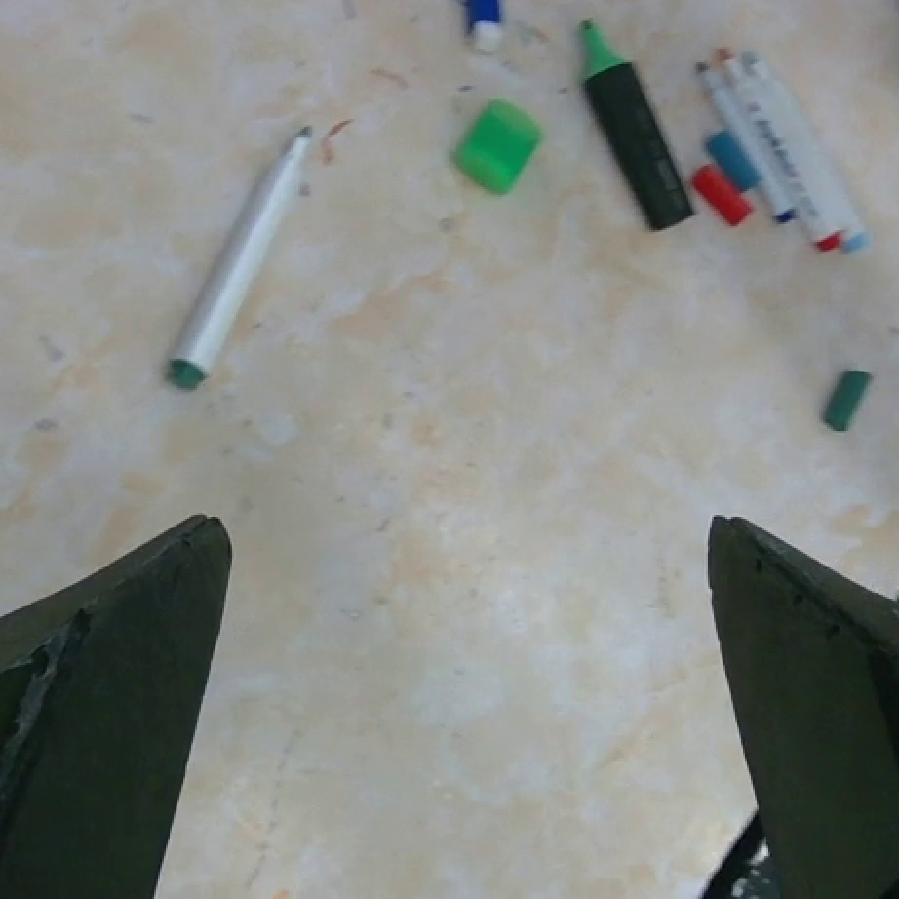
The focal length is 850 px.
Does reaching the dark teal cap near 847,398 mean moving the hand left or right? Right
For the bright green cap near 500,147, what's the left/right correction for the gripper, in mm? 13 millimeters right
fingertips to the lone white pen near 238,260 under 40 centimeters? Yes
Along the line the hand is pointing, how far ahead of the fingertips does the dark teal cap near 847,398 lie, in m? 0.188 meters
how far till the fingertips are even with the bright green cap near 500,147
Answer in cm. 22.7 centimeters
